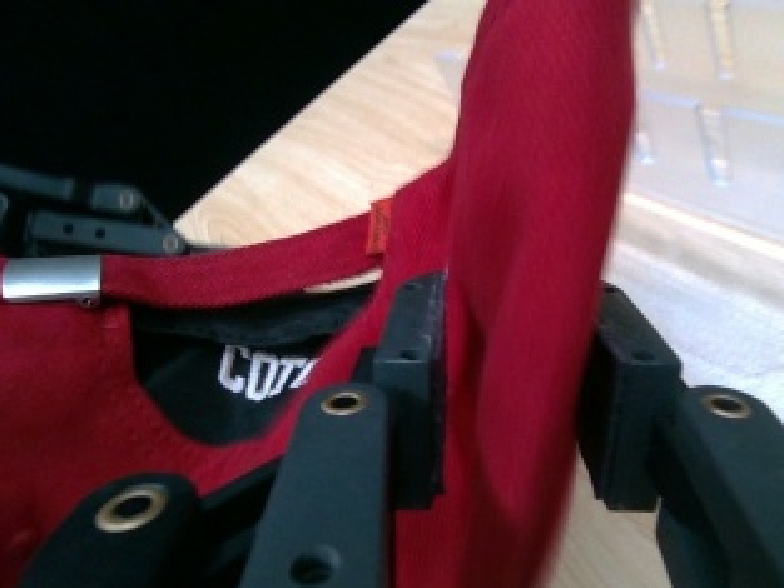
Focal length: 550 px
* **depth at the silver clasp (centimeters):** 16
